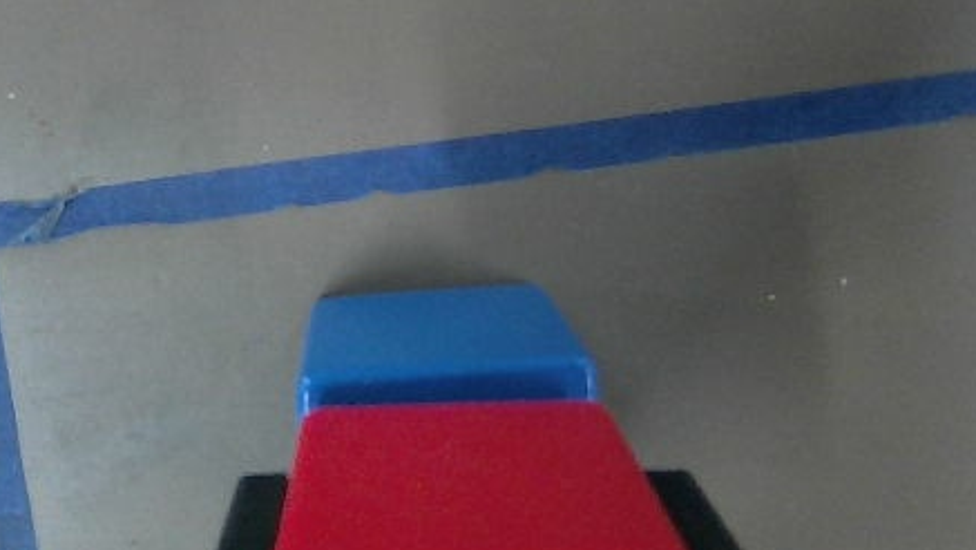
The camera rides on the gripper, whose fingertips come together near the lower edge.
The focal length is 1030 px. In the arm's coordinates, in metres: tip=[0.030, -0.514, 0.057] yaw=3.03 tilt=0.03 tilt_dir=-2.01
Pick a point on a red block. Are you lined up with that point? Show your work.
Red block: at (472, 535)
Spot straight below the gripper: (465, 535)
Error right in the picture ≈ -0.002 m
Error up in the picture ≈ 0.016 m
Picture right, in the arm's axes = (cos(yaw), sin(yaw)) = (cos(3.03), sin(3.03)) = (-0.994, 0.111)
Picture up, in the arm's axes = (-sin(yaw), cos(yaw)) = (-0.111, -0.994)
Move = error right · picture right + error up · picture up = -0.002 · (-0.994, 0.111) + 0.016 · (-0.111, -0.994) = (0.000, -0.016) m
Target = tip + move = (0.030, -0.514) + (0.000, -0.016) = (0.030, -0.530) m
Length of the move = √(0.000² + (-0.016)²) = 0.016 m
Lined up (within 0.02 m)? 0.016 < 0.02, so yes
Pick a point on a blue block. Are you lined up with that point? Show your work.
Blue block: at (445, 345)
Spot straight below the gripper: (465, 535)
Error right in the picture ≈ -0.002 m
Error up in the picture ≈ 0.024 m
Picture right, in the arm's axes = (cos(yaw), sin(yaw)) = (cos(3.03), sin(3.03)) = (-0.994, 0.111)
Picture up, in the arm's axes = (-sin(yaw), cos(yaw)) = (-0.111, -0.994)
Move = error right · picture right + error up · picture up = -0.002 · (-0.994, 0.111) + 0.024 · (-0.111, -0.994) = (-0.001, -0.024) m
Target = tip + move = (0.030, -0.514) + (-0.001, -0.024) = (0.029, -0.538) m
Length of the move = √((-0.001)² + (-0.024)²) = 0.024 m
Lined up (within 0.02 m)? 0.024 ≥ 0.02, so no
